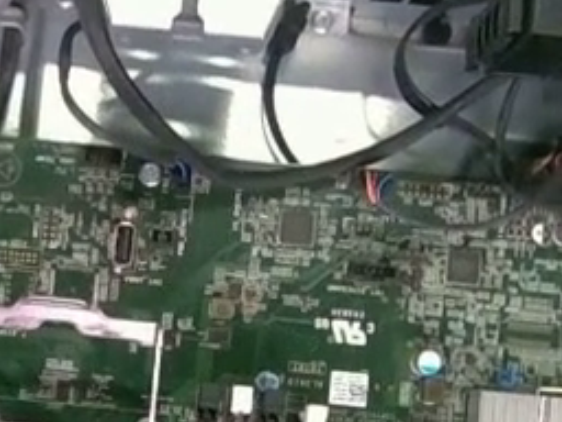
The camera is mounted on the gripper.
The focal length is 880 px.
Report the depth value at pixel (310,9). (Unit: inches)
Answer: 12.8 inches
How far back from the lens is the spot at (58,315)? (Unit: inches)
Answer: 11.3 inches
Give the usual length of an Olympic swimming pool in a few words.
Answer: 50 metres
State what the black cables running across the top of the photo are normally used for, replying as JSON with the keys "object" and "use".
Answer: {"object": "black cables", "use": "carrying power or signals between electronic parts"}
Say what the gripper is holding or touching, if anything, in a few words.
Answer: Nothing that can be seen
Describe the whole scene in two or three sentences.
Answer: The inside of an electronic device is seen from above, with a green circuit board filling the lower part of the view. Dark cables loop across a shiny metal panel at the top. The board carries square chips, small connectors and white printed markings.
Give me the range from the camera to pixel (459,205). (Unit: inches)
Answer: 12.4 inches
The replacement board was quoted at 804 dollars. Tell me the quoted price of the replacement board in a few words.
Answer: 804 dollars
